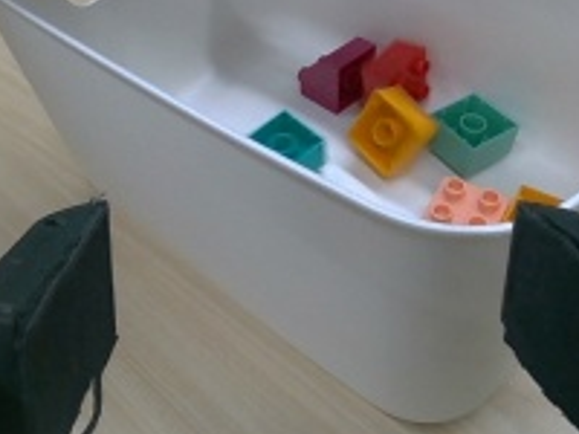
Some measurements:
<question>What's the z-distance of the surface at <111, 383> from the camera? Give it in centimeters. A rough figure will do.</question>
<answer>About 28 cm.</answer>
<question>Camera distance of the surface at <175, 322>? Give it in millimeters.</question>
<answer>About 296 mm.</answer>
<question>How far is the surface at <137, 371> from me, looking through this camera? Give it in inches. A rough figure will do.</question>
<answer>About 11 in.</answer>
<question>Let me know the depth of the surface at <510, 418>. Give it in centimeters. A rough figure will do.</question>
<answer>About 26 cm.</answer>
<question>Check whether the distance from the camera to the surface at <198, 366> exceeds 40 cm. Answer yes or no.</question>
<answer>No.</answer>
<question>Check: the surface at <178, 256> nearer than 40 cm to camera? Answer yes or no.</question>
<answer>Yes.</answer>
